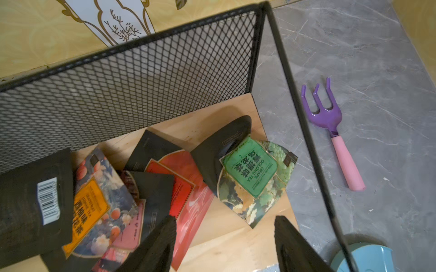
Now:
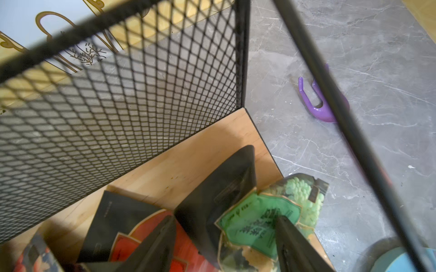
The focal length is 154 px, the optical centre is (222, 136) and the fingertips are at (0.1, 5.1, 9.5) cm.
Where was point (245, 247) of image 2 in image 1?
[237, 183]
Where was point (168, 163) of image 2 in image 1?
[191, 120]
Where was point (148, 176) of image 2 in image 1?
[176, 127]
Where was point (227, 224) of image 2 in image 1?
[228, 158]
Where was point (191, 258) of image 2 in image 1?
[198, 183]
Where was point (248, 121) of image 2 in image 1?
[252, 103]
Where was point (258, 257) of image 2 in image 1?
[244, 193]
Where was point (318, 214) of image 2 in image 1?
[290, 176]
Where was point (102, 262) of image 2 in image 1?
[140, 172]
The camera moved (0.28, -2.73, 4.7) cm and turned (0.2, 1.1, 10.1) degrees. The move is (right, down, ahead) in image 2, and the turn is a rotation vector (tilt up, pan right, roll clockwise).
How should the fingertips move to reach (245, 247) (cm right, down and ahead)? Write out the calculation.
Match in image 1: (237, 183)
Lens distortion: small
Corrected for the turn = (237, 183) rotated by (-0.2, -1.1, -10.1) degrees = (242, 180)
Disparity in y = 180 - 247 = -67 px
Pixels from centre = 180 - 136 = 44 px
Depth = (focal length * move down - pixels from centre * move ahead) / disparity = (154 * (-2.73) - 44 * 4.7) / (-67) = (-420.42 - 206.8) / (-67) = -627.22 / (-67) = 9.4 cm
Right of the camera: about 1.4 cm
Down from the camera: about 6.3 cm
From the fingertips = (right, down, depth) - fingertips = (1.4, 6.3, 9.4) - (0.1, 5.1, 9.5) = (1.3, 1.2, -0.1) cm
Between the fingers? maybe
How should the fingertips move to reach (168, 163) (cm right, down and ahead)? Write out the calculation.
Match in image 1: (191, 120)
Lens distortion: small, but non-square pixels can throw off triangulation
Depth: about 11.2 cm
Right of the camera: about -3.9 cm
Down from the camera: about 1.8 cm
From the fingertips = (right, down, depth) - fingertips = (-3.9, 1.8, 11.2) - (0.1, 5.1, 9.5) = (-4.0, -3.3, 1.7) cm
Between the fingers? no
